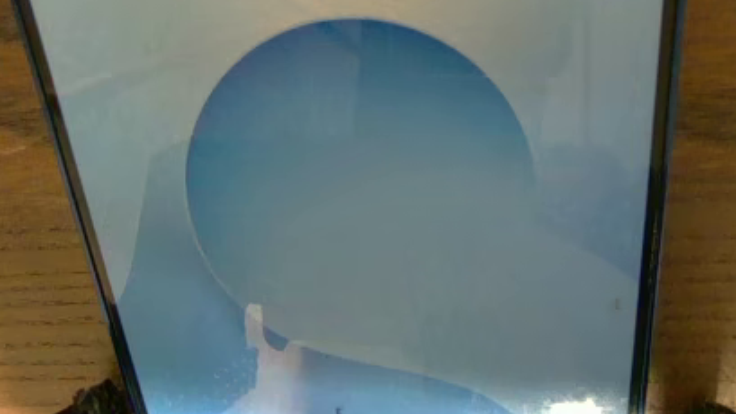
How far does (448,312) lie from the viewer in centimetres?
7.9

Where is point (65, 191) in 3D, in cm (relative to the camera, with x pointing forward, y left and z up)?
(8.6, 4.3, 0.2)

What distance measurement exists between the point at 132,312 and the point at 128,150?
0.077 ft

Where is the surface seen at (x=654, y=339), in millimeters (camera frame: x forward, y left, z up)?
(86, -44, -20)

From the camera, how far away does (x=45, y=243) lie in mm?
90

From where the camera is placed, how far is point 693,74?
0.073 metres

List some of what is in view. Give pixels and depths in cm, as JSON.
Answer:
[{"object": "phone", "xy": [384, 213], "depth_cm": 7.6}]

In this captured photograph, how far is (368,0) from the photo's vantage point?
0.067m

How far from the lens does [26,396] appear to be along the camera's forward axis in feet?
0.327

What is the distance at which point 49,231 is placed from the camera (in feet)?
0.291

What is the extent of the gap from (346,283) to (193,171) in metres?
0.024

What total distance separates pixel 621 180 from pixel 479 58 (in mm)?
24

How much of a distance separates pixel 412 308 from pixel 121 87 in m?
0.046

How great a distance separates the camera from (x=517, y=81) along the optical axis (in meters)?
0.069

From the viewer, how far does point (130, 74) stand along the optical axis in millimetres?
73
